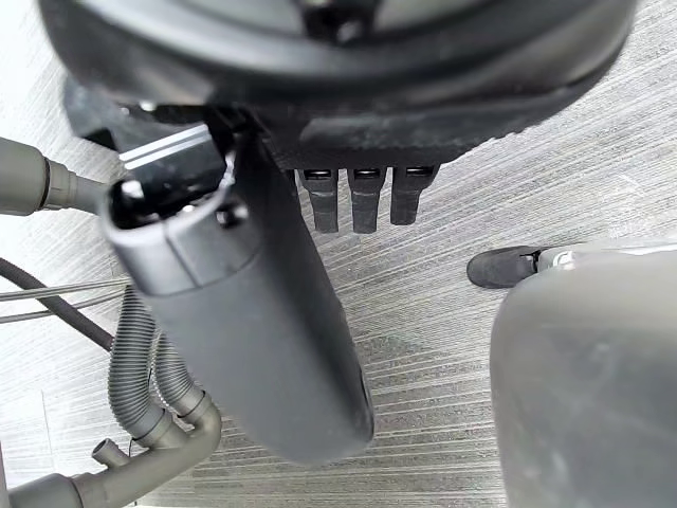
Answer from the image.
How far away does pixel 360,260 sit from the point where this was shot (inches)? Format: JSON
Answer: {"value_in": 26.1}
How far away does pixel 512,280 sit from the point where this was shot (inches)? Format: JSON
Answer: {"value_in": 20.7}
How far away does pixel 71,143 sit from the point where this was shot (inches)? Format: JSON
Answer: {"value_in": 48.3}
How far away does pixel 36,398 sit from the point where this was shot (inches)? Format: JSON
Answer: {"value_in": 49.8}
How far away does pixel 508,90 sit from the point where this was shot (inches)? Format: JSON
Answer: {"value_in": 1.9}
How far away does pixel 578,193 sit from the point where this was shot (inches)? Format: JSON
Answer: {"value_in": 19.4}
